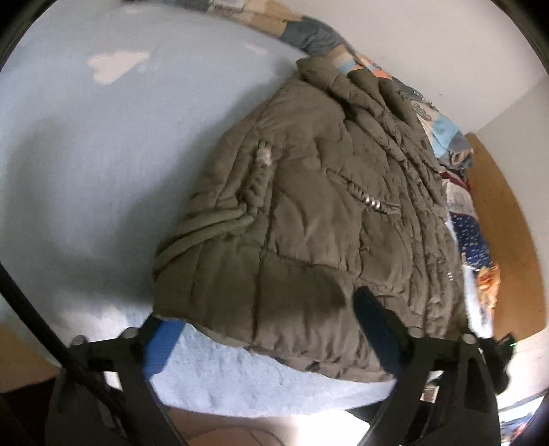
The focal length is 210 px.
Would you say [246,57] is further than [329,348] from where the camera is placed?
Yes

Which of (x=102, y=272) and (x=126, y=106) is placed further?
(x=126, y=106)

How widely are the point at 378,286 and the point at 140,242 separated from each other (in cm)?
18.2

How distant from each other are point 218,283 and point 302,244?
59 millimetres

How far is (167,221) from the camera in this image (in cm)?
12.9

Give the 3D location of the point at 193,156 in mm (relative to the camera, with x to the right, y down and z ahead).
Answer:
(-65, -61, 159)

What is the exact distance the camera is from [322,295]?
11.4 centimetres

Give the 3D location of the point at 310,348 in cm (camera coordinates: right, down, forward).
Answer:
(2.0, 6.2, 9.8)

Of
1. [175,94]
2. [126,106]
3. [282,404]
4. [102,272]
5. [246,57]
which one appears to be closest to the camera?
[102,272]

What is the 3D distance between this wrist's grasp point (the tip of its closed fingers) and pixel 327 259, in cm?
4.0

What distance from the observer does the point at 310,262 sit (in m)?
0.13

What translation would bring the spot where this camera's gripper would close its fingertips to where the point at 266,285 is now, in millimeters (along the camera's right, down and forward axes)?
(-3, -7, -26)

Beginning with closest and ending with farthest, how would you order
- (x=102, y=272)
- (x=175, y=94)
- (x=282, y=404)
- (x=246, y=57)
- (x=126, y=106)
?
(x=102, y=272) → (x=282, y=404) → (x=126, y=106) → (x=175, y=94) → (x=246, y=57)

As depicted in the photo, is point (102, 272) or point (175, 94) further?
point (175, 94)

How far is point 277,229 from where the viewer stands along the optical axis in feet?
0.41

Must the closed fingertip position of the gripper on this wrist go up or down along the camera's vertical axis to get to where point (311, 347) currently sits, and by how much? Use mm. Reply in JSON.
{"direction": "down", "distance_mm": 27}

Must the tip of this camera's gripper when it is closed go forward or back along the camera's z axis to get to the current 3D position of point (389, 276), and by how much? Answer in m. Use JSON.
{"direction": "forward", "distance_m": 0.036}

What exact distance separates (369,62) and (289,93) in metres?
0.77

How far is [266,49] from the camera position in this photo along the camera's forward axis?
1.238ft

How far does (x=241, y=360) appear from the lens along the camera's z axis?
0.12 meters

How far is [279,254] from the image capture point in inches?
4.72

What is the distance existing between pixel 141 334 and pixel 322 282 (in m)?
0.10

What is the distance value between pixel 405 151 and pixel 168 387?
44.8 centimetres

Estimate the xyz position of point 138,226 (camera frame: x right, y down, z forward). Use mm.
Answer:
(-87, -2, 118)

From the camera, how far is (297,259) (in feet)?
0.41

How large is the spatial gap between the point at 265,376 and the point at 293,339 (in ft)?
0.17

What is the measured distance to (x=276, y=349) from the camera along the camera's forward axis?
92 mm
